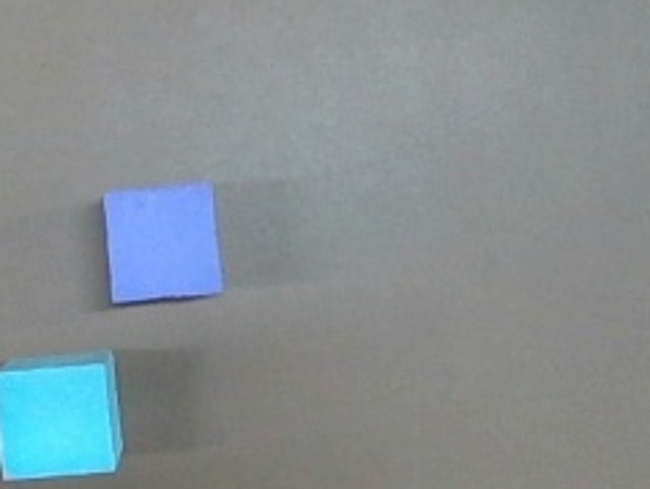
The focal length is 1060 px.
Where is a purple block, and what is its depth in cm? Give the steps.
Location: (162, 241)
Endpoints: (157, 186), (167, 297)
Span in pixels = √((167 - 157)² + (297 - 186)²) = 111 px
Real span ≈ 6.0 cm
Depth = focal length · real span / span in pixels = 1060 · 6.0 / 111 = 57.3 cm
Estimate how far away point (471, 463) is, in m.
0.620
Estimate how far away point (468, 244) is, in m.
0.620
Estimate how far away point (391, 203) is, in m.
0.621
